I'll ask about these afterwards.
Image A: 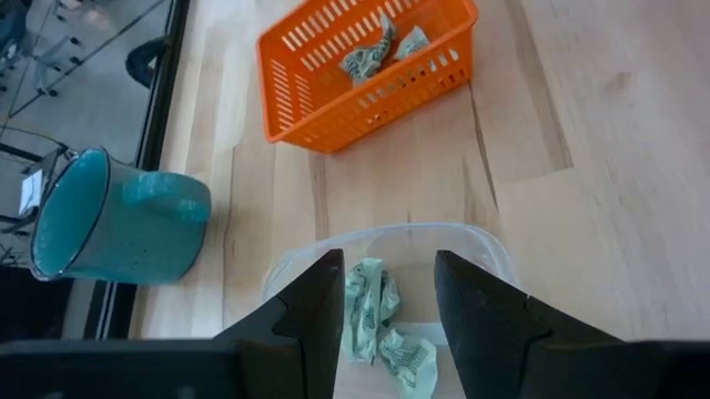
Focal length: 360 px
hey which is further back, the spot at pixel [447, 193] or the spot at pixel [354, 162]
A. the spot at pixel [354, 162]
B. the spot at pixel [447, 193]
A

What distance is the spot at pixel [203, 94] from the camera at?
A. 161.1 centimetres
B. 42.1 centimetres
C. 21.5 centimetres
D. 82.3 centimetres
B

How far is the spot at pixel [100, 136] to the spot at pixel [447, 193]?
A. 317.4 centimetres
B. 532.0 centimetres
A

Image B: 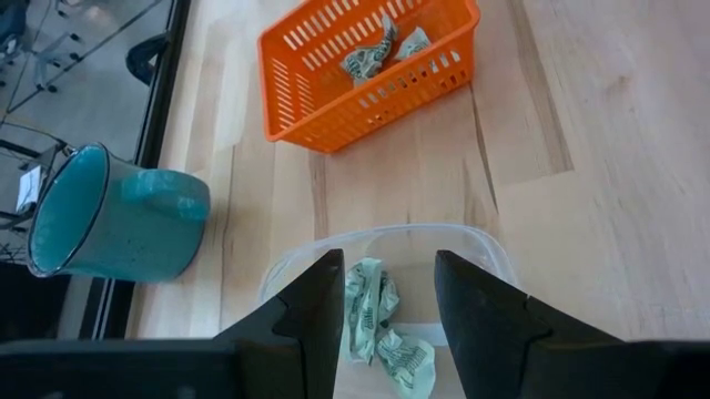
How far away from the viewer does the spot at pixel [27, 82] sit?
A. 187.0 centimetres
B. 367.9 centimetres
B

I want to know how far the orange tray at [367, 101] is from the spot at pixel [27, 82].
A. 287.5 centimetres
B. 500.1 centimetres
B

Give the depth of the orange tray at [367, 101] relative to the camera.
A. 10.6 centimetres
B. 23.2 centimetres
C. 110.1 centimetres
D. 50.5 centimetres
B

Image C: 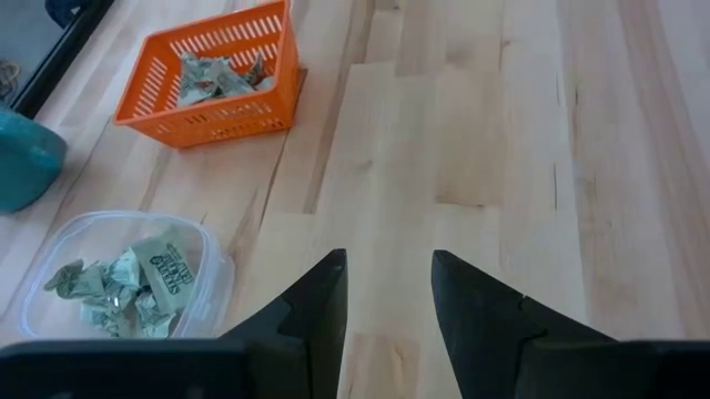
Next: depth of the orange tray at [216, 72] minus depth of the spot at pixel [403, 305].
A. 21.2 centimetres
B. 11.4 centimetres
B

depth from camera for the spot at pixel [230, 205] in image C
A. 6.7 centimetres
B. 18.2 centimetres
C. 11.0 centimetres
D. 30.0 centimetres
D

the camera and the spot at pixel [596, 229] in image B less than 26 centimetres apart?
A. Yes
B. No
A

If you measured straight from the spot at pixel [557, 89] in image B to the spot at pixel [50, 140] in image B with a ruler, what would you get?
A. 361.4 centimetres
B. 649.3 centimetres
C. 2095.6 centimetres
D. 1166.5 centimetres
A

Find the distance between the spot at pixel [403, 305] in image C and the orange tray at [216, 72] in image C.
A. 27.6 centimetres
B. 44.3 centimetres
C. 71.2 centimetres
A

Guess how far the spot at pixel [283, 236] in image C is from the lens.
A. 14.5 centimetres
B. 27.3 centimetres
B

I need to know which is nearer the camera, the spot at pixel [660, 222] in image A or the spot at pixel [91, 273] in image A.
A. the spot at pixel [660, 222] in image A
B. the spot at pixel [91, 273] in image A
A

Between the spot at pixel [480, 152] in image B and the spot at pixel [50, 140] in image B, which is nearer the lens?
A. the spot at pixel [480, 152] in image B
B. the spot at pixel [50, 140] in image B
A

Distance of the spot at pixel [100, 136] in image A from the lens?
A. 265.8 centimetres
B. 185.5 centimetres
A

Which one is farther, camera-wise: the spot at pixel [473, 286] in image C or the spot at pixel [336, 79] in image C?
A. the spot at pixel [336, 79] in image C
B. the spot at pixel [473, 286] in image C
A

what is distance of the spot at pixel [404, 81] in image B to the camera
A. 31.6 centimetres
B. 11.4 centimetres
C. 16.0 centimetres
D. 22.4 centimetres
D

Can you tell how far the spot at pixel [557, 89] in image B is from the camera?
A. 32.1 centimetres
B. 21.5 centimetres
B

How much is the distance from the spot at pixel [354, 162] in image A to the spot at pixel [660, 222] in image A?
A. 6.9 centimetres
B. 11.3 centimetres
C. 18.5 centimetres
C

